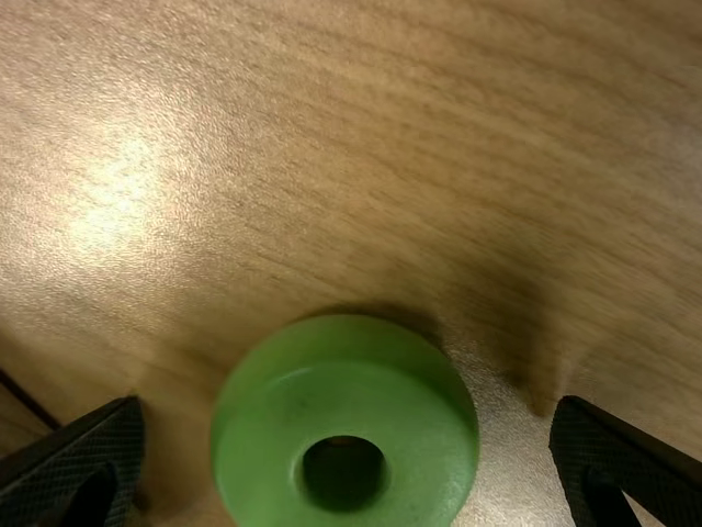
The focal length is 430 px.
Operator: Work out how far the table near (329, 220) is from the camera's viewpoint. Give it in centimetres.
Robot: 8.4 centimetres.
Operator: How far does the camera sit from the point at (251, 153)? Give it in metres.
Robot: 0.080 metres.
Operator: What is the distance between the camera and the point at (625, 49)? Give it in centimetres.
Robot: 7.6 centimetres.
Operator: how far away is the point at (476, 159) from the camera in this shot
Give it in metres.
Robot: 0.081 metres.
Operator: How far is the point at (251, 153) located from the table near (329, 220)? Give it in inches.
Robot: 0.8 inches.
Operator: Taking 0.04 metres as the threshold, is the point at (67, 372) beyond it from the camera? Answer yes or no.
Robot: Yes.
